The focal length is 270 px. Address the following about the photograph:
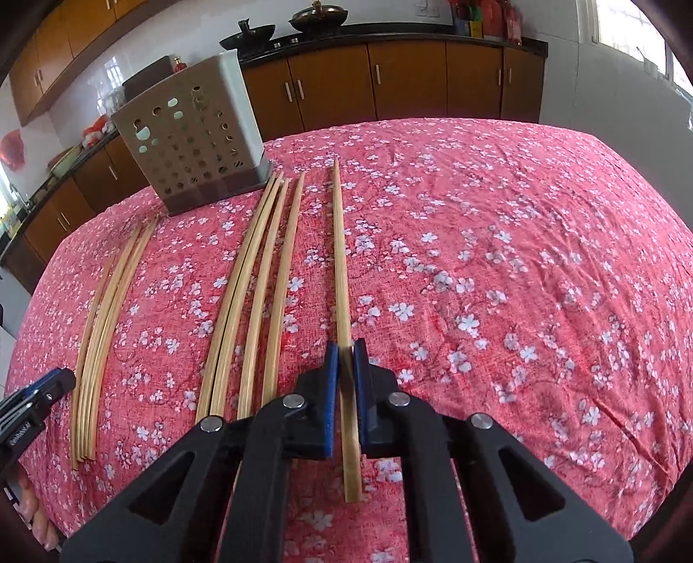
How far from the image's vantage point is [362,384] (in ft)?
0.285

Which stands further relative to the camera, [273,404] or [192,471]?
[273,404]

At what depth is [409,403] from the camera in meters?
0.075

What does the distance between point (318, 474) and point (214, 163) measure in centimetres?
25.6

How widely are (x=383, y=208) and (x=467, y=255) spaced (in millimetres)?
73

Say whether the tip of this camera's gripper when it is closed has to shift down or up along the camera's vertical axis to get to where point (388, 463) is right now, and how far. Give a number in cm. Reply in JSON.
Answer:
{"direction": "down", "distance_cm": 4.1}

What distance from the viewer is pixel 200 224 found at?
0.738 feet

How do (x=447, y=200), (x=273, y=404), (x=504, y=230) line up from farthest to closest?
(x=447, y=200), (x=504, y=230), (x=273, y=404)

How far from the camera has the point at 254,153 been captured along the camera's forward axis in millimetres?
218

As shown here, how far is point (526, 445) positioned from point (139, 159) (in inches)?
14.33

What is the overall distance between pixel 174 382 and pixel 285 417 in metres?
0.105

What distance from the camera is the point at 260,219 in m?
0.199

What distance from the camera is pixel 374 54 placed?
0.910 metres

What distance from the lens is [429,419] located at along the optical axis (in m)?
0.068

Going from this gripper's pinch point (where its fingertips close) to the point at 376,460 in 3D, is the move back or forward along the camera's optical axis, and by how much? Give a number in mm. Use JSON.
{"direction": "back", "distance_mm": 34}

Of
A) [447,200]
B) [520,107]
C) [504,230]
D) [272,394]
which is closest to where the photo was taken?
[272,394]

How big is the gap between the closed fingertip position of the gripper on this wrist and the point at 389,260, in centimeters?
6.4

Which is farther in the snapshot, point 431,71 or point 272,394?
point 431,71

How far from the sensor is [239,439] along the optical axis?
0.215 feet

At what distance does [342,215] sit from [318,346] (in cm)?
10.5

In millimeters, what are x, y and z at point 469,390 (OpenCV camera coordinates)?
(57, 50, 107)

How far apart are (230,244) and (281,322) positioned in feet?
0.305

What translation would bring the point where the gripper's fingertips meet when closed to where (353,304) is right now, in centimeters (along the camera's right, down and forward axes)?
(0.3, -2.4, 1.6)

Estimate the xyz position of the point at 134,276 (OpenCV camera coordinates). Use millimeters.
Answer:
(-202, -4, 197)

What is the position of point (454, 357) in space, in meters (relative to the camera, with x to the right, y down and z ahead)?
(0.053, 0.037, 0.119)

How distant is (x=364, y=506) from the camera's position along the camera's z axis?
0.083 metres

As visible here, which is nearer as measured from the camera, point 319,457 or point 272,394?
point 319,457
